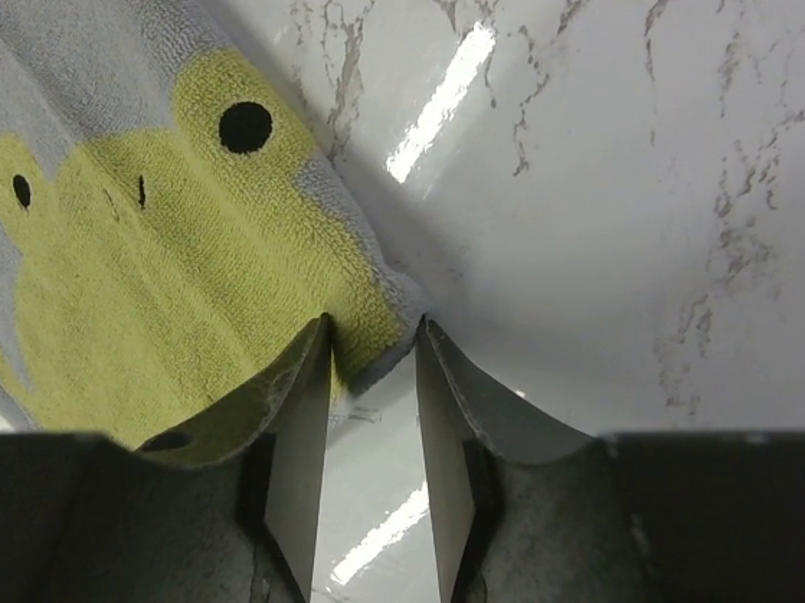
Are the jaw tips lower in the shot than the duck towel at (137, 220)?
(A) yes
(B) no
A

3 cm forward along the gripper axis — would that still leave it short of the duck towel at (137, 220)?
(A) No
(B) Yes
B

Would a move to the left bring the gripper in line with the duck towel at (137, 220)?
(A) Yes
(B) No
A

